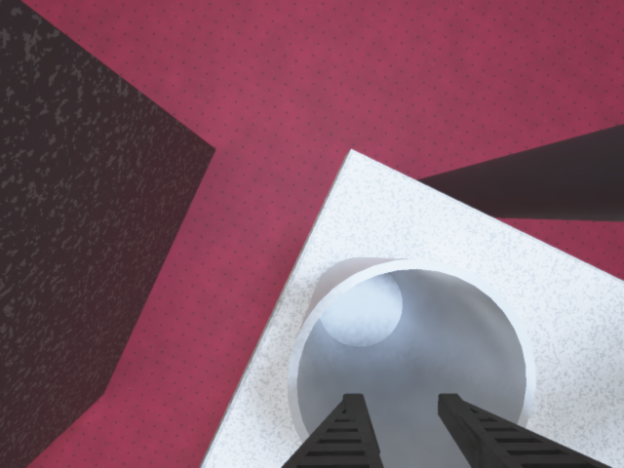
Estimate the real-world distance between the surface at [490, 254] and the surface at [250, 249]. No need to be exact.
Just about 86 cm.
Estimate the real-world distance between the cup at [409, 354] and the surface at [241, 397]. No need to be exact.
Just about 10 cm.
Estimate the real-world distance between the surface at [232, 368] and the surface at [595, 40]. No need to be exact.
Just about 129 cm.
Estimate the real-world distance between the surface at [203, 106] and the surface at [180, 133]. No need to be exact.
Just about 32 cm.
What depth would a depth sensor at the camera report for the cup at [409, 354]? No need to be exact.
It's about 20 cm away.
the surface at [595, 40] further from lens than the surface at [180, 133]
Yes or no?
Yes
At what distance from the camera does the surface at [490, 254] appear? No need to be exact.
Its depth is about 24 cm.
